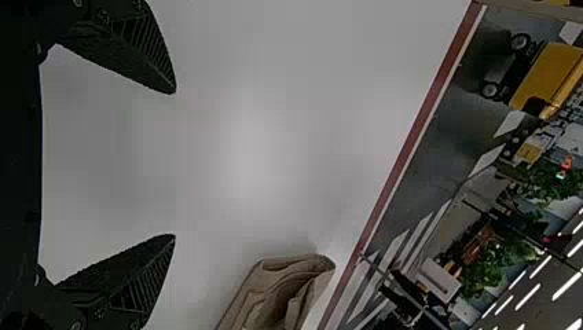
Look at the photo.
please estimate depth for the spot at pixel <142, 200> about 25.6 centimeters
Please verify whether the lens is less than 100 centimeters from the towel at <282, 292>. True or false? true
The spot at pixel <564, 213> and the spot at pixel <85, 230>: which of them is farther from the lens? the spot at pixel <564, 213>
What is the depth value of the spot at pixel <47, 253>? about 22.4 centimeters
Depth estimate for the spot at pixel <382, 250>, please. about 436.4 centimeters
